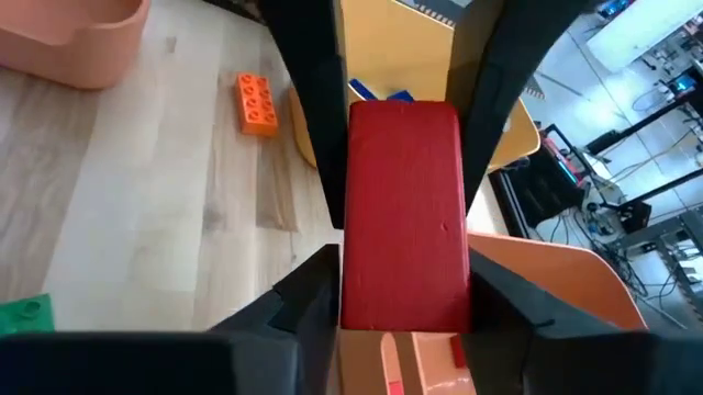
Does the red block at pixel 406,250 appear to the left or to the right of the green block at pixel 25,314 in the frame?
right
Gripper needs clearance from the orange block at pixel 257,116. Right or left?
right
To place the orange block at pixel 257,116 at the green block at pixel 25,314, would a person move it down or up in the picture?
down
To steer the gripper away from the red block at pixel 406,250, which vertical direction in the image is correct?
down
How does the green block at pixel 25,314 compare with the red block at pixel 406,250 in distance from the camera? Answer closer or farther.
farther
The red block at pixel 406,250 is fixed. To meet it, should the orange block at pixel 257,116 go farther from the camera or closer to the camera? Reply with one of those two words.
closer
